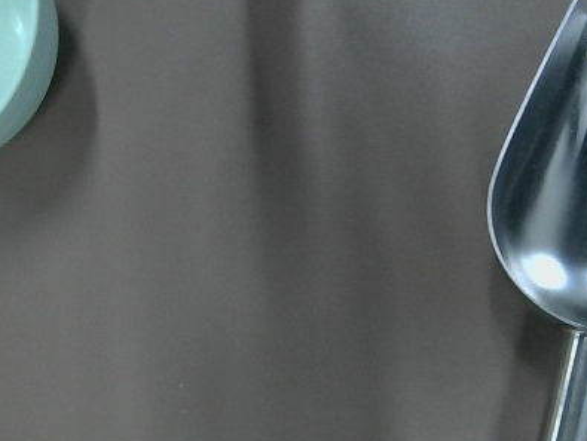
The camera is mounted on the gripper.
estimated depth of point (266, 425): 31.1 centimeters
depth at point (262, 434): 31.1 centimeters
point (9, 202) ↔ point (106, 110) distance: 6.6 centimeters
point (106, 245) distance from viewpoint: 33.5 centimeters
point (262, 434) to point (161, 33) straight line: 19.7 centimeters
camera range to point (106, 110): 34.2 centimeters
